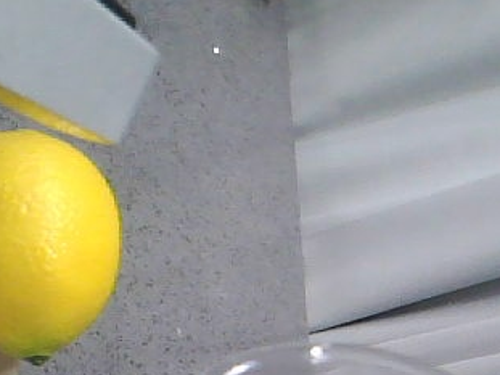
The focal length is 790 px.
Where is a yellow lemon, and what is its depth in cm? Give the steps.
Position in the image: (32, 203)
Edge pixels: (7, 132), (59, 347)
Size in the image = sqrt((59 - 7)^2 + (347 - 132)^2) = 221 px
Actual size ≈ 8.1 cm
Depth = focal length * actual size / size in the image = 790 * 8.1 / 221 = 29.0 cm
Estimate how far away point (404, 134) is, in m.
0.706
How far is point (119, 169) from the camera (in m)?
0.451
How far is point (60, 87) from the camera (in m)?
0.139
